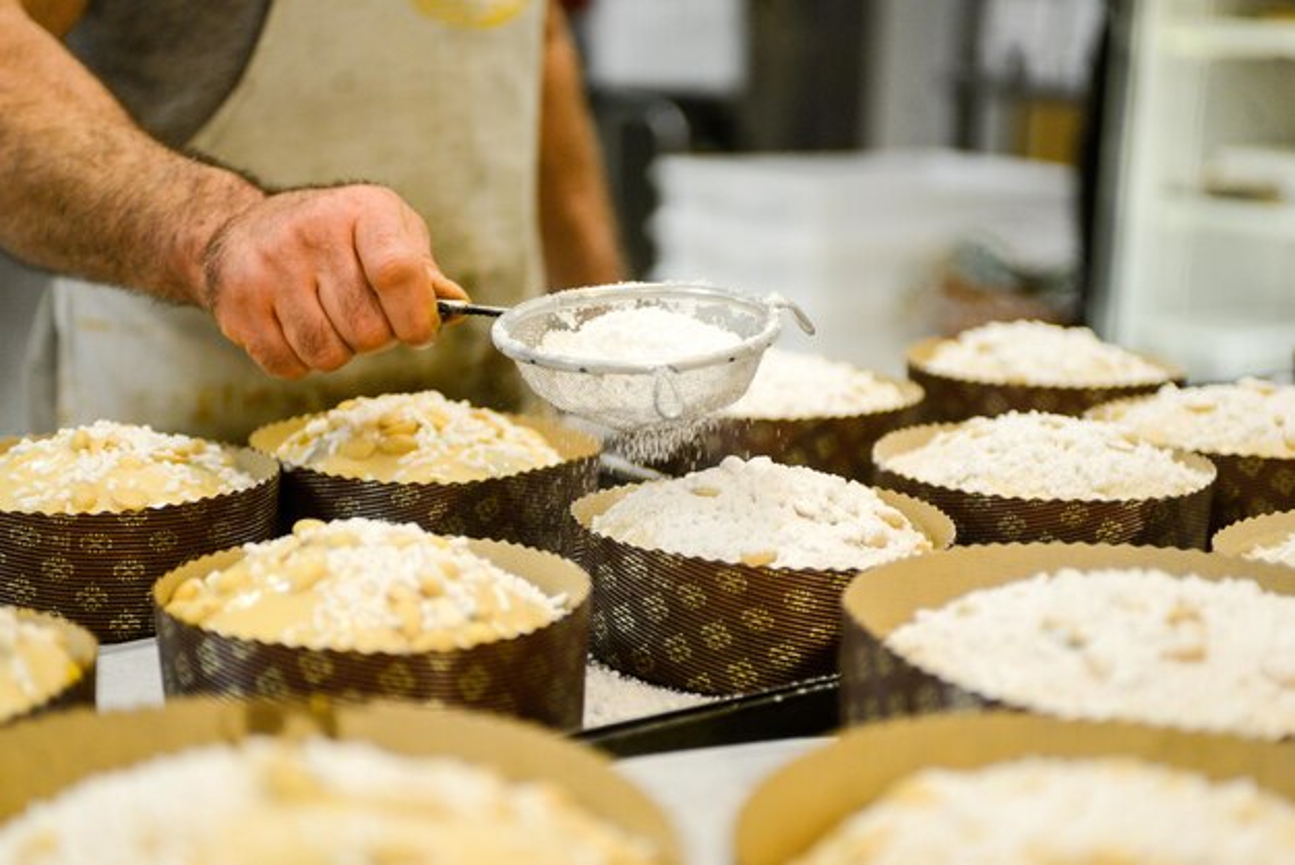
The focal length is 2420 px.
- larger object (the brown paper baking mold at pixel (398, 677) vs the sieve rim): The brown paper baking mold.
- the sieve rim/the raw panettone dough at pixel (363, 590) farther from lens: The sieve rim.
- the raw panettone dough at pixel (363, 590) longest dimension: 0.176 meters.
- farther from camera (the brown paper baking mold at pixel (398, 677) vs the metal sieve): The metal sieve.
